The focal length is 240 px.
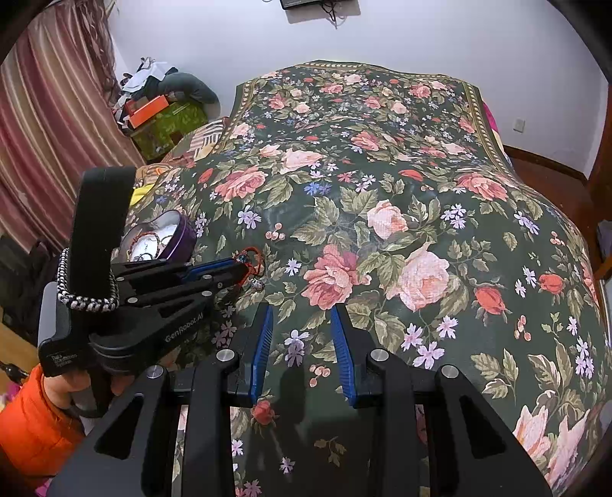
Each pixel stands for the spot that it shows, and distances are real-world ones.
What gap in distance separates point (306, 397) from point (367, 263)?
0.344ft

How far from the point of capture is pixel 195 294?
14.5 cm

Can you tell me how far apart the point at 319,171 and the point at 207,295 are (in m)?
0.171

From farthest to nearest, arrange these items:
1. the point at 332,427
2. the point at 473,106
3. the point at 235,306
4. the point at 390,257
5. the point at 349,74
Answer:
the point at 349,74, the point at 473,106, the point at 235,306, the point at 390,257, the point at 332,427

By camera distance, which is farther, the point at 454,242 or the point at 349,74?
the point at 349,74

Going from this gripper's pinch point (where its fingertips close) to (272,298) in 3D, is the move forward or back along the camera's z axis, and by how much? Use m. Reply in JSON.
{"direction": "forward", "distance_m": 0.063}

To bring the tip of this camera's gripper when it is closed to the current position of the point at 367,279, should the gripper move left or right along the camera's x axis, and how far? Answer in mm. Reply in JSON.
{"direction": "right", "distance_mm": 48}

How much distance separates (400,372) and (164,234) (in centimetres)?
26.3

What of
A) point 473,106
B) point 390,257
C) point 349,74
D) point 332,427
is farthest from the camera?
point 349,74

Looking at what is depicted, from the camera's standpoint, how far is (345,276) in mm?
178

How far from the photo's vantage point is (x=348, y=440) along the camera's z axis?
0.086m

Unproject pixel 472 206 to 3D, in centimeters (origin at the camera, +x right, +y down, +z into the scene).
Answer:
(13.6, -3.7, 14.6)

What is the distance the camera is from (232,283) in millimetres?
190

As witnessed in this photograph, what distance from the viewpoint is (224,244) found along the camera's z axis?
0.763ft

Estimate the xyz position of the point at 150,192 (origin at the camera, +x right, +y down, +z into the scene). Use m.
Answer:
(-0.277, -0.113, 0.371)

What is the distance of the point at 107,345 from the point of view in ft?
0.262

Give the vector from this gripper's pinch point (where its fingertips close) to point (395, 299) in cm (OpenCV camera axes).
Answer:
(5.9, -0.8, 0.6)

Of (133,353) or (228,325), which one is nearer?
(133,353)

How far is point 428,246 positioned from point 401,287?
0.119 ft

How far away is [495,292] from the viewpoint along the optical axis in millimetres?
98

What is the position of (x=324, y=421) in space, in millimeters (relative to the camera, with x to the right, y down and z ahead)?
(14, 89, 102)

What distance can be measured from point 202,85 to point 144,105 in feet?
1.409

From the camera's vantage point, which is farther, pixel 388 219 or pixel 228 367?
pixel 388 219

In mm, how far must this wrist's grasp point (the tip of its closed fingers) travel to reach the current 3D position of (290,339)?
43

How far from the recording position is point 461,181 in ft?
0.584

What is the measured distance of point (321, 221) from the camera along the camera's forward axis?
0.667 feet

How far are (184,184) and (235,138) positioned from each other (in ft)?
0.830
